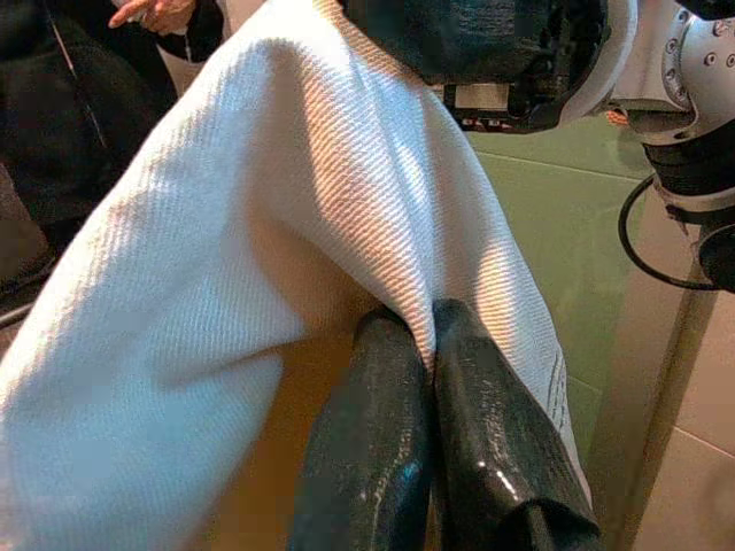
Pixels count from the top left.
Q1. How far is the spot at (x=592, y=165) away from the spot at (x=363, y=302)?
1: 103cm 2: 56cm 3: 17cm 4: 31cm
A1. 2

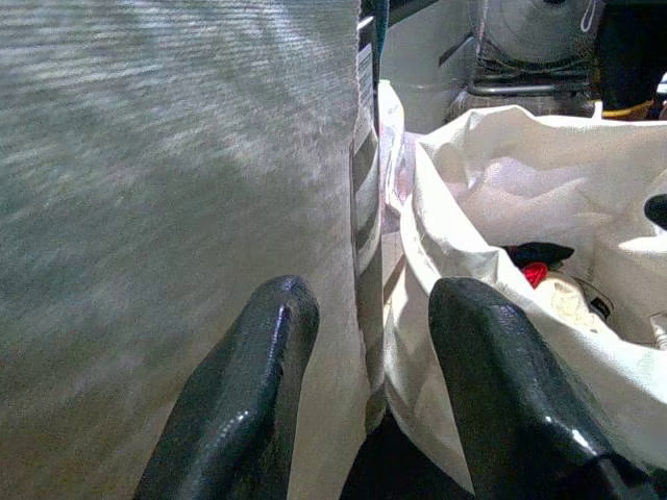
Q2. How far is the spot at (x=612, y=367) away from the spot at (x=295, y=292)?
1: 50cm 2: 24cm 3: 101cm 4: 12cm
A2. 2

